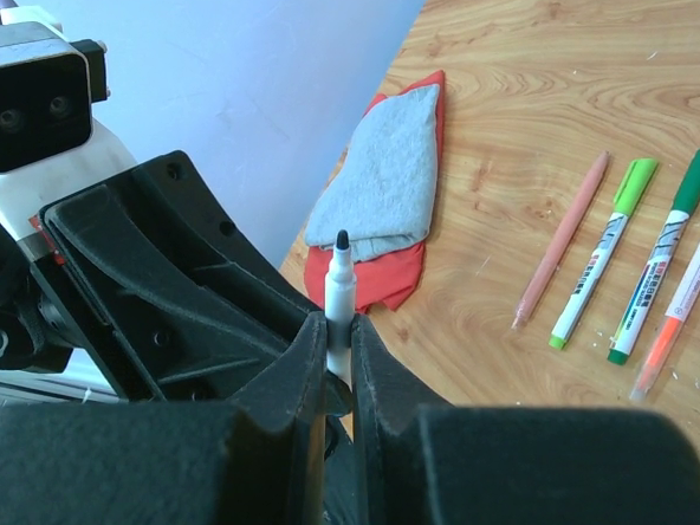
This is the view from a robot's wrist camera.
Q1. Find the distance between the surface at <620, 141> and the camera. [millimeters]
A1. Around 337 millimeters.

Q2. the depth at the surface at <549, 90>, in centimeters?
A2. Close to 41.6 centimeters.

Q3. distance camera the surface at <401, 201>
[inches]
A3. Roughly 18.9 inches from the viewpoint.

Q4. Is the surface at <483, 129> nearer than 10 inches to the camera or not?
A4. Nope.

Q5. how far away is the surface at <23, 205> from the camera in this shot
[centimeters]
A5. 16.4 centimeters.

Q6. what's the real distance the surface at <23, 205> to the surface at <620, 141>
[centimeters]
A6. That's roughly 36.8 centimeters.

